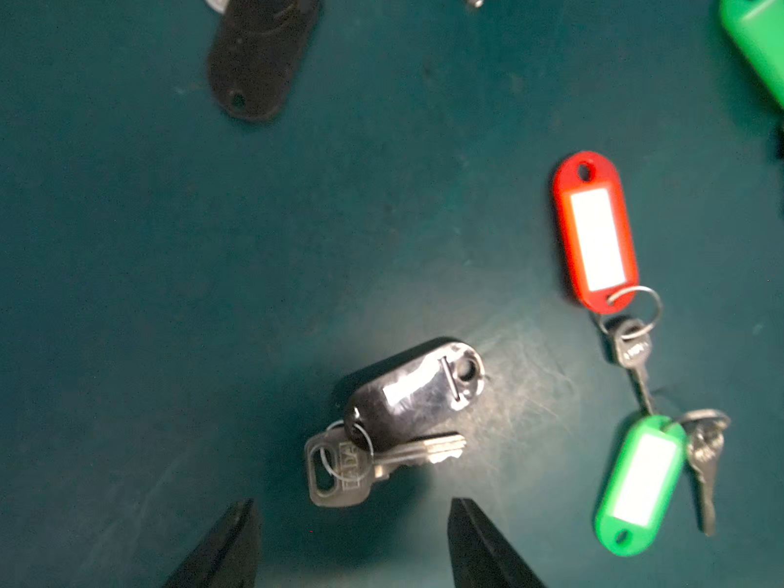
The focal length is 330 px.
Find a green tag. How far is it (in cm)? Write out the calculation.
Position in the image: (651, 456)
Edge pixels: (615, 554), (666, 417)
Apparent span = sqrt((666 - 615)**2 + (554 - 417)**2) = 146 px
Actual span ~ 4.8 cm
Depth = focal length * actual span / apparent span = 330 * 4.8 / 146 = 10.8 cm
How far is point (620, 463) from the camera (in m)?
0.112
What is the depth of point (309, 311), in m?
0.102
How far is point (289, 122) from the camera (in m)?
0.097
